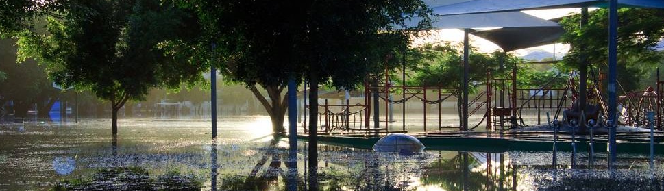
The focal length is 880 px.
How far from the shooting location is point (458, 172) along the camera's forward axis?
602 inches

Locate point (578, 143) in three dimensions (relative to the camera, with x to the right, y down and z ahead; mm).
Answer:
(6357, 1240, 22754)

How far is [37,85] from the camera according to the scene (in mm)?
75609

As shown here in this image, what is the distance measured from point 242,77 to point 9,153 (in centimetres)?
789

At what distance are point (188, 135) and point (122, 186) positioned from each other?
21031 millimetres

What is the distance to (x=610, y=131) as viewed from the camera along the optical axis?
17601 millimetres

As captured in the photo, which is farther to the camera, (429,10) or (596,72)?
(596,72)

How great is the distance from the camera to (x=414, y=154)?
67.2ft

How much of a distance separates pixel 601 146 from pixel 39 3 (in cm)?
1473

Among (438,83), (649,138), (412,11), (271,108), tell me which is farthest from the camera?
(438,83)

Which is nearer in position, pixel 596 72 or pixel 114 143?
pixel 114 143

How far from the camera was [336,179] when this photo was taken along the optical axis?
1368cm

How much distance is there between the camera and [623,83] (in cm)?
5882

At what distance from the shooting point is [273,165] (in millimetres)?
17098

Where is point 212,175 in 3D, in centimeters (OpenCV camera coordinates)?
(-197, 133, 1459)

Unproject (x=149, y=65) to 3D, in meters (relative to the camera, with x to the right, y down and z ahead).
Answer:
(-6.82, -1.12, 32.90)

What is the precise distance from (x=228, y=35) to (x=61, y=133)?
23.3 meters

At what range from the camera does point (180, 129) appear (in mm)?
41499

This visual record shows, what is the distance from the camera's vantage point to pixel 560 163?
56.9 ft

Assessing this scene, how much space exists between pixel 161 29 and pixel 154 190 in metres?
19.4

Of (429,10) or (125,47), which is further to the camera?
(125,47)

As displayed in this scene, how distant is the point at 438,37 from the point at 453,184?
3862cm

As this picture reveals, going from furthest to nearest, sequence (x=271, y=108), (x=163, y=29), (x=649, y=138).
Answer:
(x=271, y=108)
(x=163, y=29)
(x=649, y=138)
